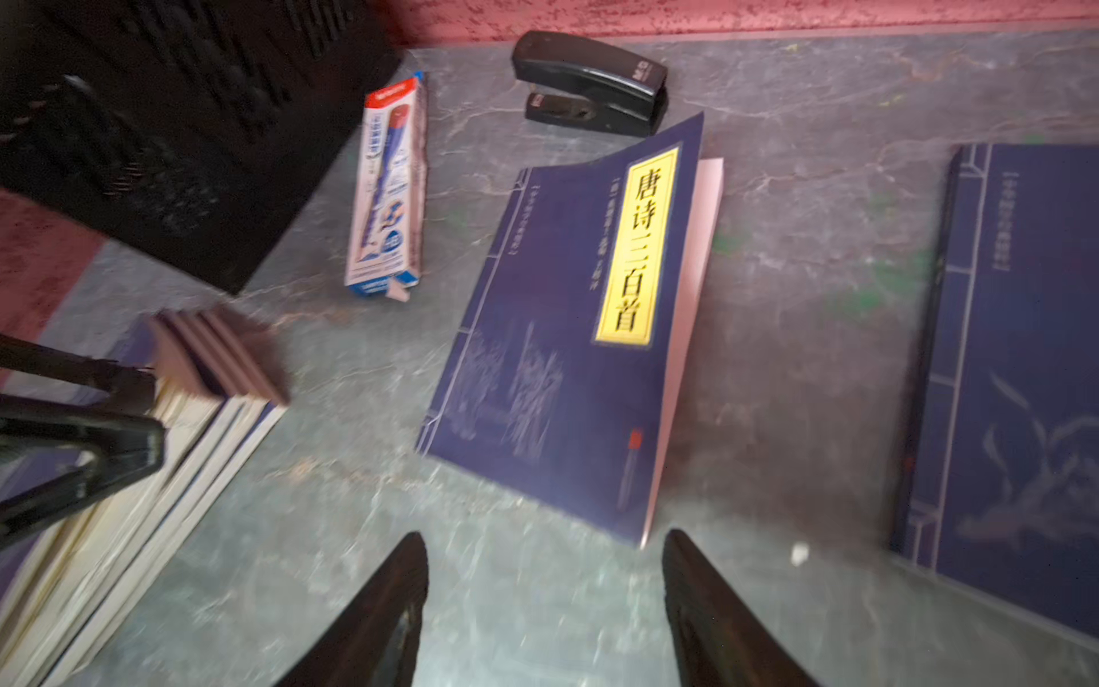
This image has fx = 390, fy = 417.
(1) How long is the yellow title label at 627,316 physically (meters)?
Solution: It's 0.093m long.
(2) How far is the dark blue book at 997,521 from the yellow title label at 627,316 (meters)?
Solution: My estimate is 0.151m.
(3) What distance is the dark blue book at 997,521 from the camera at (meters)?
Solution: Somewhere near 0.138m.
